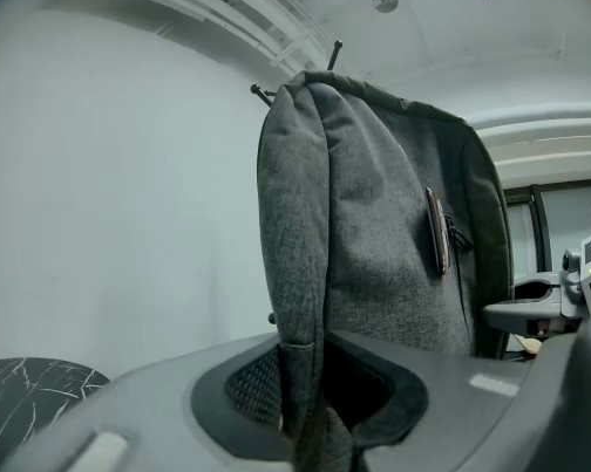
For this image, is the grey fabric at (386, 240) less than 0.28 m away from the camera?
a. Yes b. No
a. Yes
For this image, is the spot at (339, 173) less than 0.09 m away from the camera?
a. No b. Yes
a. No
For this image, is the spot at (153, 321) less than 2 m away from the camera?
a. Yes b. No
a. Yes
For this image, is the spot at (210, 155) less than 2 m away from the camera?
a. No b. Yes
b. Yes
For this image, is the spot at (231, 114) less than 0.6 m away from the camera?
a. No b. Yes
a. No
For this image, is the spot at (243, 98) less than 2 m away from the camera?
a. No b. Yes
b. Yes
